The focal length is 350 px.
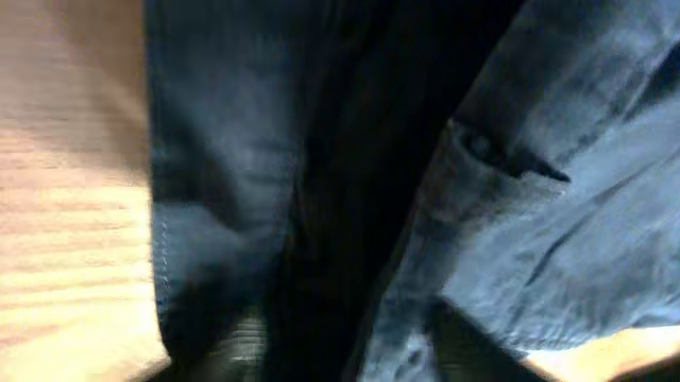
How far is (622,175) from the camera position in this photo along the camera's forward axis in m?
0.16

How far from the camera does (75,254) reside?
0.10 meters

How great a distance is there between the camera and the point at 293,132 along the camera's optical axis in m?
0.10

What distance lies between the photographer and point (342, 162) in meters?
0.11

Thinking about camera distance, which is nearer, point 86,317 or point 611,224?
point 86,317

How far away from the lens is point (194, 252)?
0.354ft

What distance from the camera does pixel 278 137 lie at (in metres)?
0.10

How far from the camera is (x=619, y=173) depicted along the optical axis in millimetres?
158

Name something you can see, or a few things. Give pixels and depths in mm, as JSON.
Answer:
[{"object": "shorts", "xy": [235, 159], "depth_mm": 97}]

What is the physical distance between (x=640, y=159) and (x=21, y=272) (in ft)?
0.79

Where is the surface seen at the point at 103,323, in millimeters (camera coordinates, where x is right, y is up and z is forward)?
(-83, -46, 118)

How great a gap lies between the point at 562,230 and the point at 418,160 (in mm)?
107

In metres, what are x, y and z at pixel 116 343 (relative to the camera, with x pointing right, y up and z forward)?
(-0.082, -0.055, 0.124)

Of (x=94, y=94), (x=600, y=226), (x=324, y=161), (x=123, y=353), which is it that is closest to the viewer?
(x=94, y=94)

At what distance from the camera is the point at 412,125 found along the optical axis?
10.7cm

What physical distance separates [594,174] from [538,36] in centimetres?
8.1

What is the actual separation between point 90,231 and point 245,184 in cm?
4.7

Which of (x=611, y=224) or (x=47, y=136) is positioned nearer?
(x=47, y=136)
